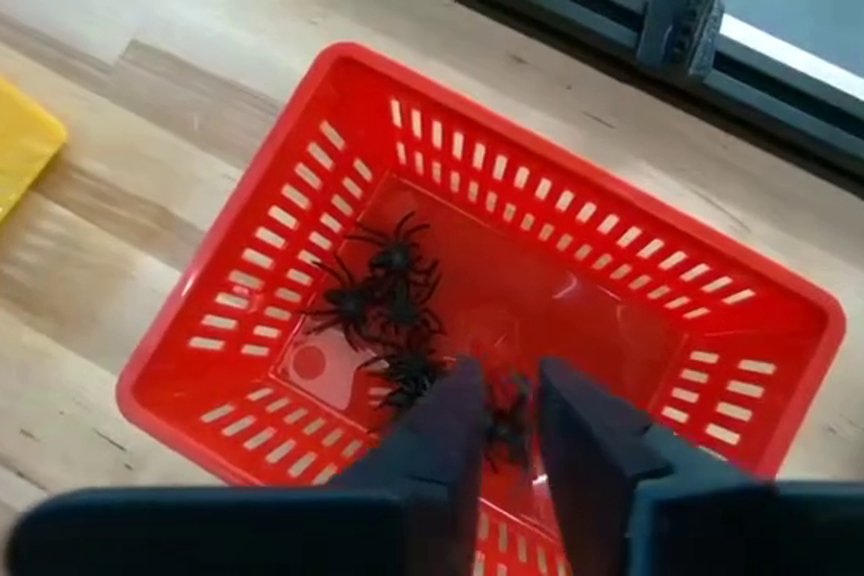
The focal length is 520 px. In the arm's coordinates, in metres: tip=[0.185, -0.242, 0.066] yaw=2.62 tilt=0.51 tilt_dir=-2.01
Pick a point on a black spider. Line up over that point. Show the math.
Black spider: at (508, 431)
Going straight down, the gripper lands at: (507, 373)
Offset right in the image ≈ 0.000 m
Offset up in the image ≈ -0.021 m
Image right, in the arm's axes = (cos(yaw), sin(yaw)) = (cos(2.62), sin(2.62)) = (-0.867, 0.498)
Image up, in the arm's axes = (-sin(yaw), cos(yaw)) = (-0.498, -0.867)
Move = offset right × image right + offset up × image up = 0.000 × (-0.867, 0.498) + (-0.021) × (-0.498, -0.867) = (0.010, 0.018) m
New position = tip + move = (0.185, -0.242) + (0.010, 0.018) = (0.195, -0.224) m
Length of the move = √(0.010² + 0.018²) = 0.021 m
Lined up already (within 0.02 m)? 0.021 ≥ 0.02, so no
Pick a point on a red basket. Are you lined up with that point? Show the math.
Red basket: at (344, 130)
Going straight down, the gripper lands at: (507, 373)
Offset right in the image ≈ -0.049 m
Offset up in the image ≈ 0.072 m
Image right, in the arm's axes = (cos(yaw), sin(yaw)) = (cos(2.62), sin(2.62)) = (-0.867, 0.498)
Image up, in the arm's axes = (-sin(yaw), cos(yaw)) = (-0.498, -0.867)
Move = offset right × image right + offset up × image up = -0.049 × (-0.867, 0.498) + 0.072 × (-0.498, -0.867) = (0.007, -0.087) m
New position = tip + move = (0.185, -0.242) + (0.007, -0.087) = (0.192, -0.329) m
Length of the move = √(0.007² + (-0.087)²) = 0.087 m
Lined up (within 0.02 m)? 0.087 ≥ 0.02, so no
